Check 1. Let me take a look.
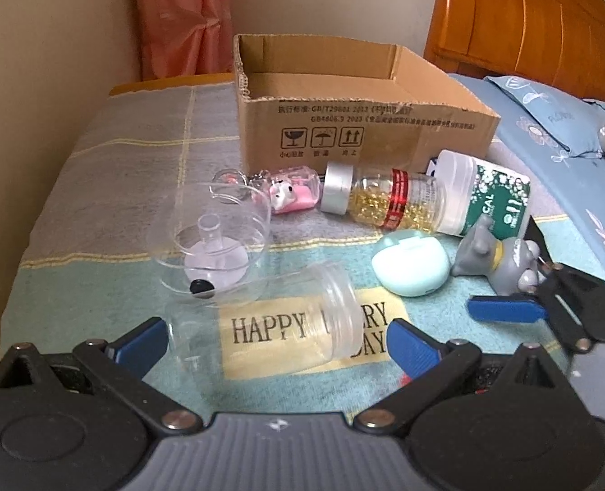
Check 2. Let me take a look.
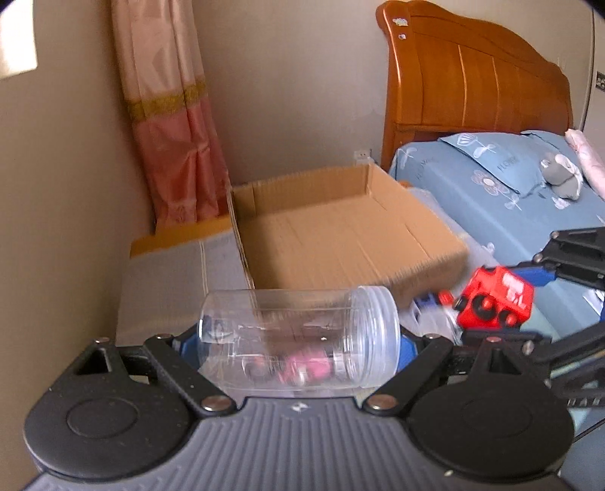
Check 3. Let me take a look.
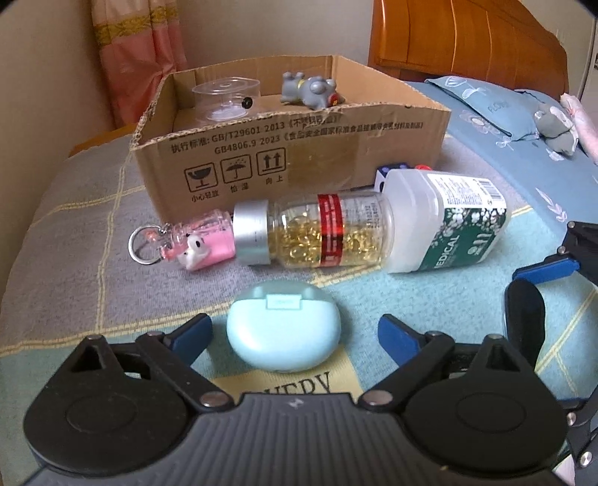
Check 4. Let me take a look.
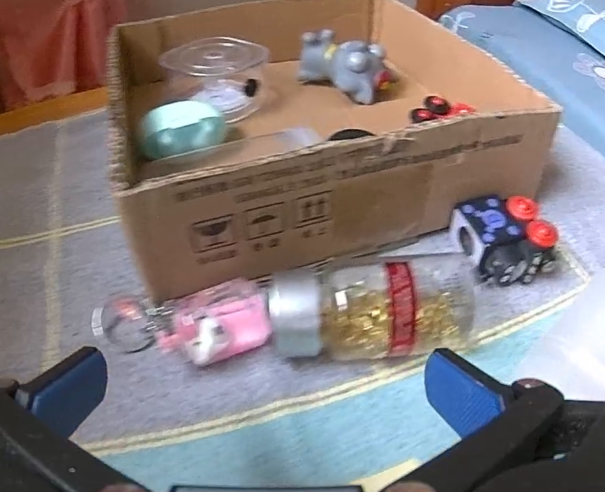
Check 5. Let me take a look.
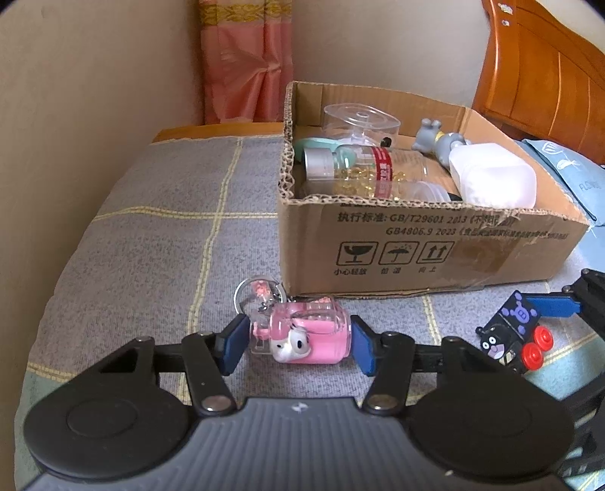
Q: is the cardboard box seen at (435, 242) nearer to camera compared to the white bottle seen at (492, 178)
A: yep
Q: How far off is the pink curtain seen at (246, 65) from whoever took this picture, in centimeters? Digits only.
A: 55.6
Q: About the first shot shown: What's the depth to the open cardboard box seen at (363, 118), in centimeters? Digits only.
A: 25.0
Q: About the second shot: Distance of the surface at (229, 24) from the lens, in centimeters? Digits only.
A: 71.2
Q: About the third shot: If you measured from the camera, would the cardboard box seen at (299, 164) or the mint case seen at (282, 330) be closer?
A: mint case
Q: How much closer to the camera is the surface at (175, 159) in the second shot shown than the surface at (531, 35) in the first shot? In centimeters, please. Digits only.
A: 16.1
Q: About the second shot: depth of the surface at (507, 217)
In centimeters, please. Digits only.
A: 63.7
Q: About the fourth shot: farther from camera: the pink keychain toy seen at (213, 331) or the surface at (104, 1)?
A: surface at (104, 1)
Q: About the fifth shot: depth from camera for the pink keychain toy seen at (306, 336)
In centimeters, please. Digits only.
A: 12.4
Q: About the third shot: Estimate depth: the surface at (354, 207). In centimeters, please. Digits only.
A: 15.1
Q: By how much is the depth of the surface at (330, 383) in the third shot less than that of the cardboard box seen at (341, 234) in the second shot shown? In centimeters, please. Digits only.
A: 27.3
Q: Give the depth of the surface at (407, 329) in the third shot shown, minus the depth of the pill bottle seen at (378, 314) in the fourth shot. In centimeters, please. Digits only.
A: -8.5
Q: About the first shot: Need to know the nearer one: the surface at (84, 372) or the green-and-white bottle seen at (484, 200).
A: surface at (84, 372)
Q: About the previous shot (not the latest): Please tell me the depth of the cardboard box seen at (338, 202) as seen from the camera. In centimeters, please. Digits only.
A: 23.5
